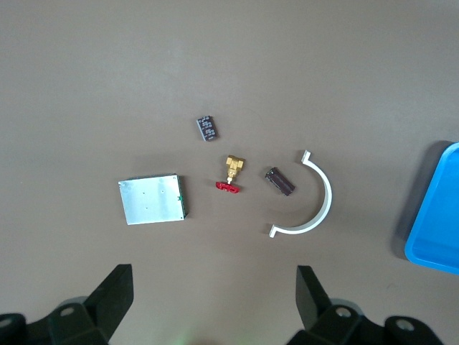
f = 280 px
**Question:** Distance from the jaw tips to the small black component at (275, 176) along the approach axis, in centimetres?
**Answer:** 41.5

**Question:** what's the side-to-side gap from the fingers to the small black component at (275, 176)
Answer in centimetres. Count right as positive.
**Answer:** +9.9

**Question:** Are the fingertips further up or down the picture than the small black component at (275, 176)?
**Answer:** down

